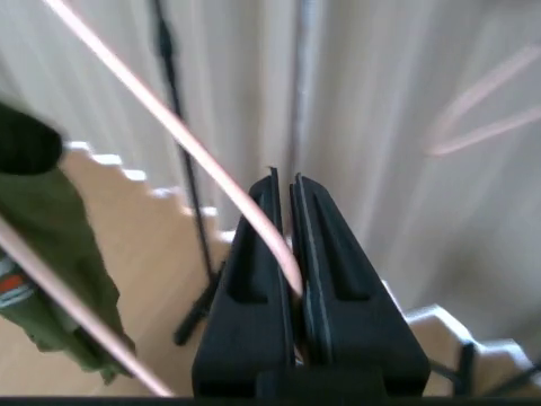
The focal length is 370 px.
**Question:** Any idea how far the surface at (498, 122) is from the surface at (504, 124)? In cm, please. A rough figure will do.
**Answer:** 1 centimetre

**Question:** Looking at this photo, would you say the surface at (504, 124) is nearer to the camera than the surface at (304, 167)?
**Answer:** Yes

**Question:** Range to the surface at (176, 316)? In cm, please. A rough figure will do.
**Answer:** I'd say 114 centimetres.

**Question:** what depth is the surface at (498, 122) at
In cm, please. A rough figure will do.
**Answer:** Approximately 61 centimetres.

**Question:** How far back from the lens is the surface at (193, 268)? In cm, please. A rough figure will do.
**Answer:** Depth: 125 centimetres.

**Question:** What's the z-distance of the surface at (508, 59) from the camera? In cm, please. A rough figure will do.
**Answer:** Around 56 centimetres.

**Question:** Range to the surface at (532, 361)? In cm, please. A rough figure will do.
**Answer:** That's 102 centimetres.

